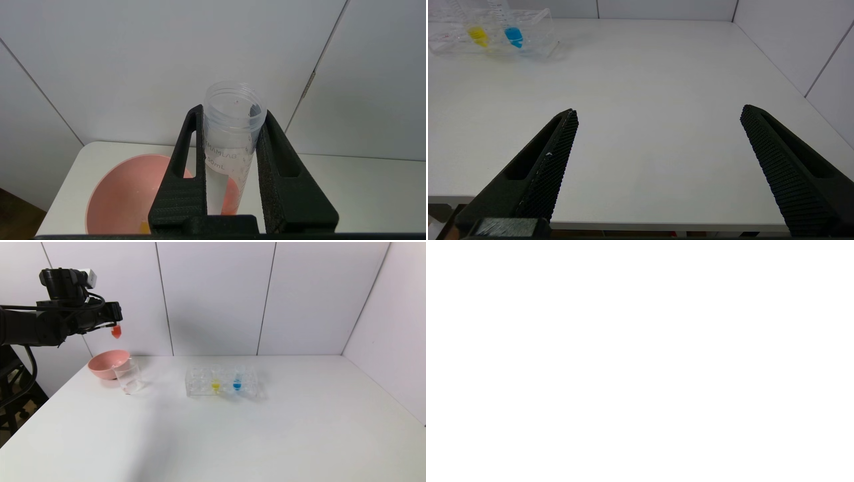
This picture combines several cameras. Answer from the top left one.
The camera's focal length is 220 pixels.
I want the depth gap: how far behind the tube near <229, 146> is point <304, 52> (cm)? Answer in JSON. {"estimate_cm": 15.0}
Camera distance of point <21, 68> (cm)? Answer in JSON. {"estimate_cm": 29.6}
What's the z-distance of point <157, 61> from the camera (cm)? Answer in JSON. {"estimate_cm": 27.9}
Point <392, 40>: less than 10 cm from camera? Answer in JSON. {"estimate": false}
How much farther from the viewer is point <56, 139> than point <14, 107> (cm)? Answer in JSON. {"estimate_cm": 7.7}
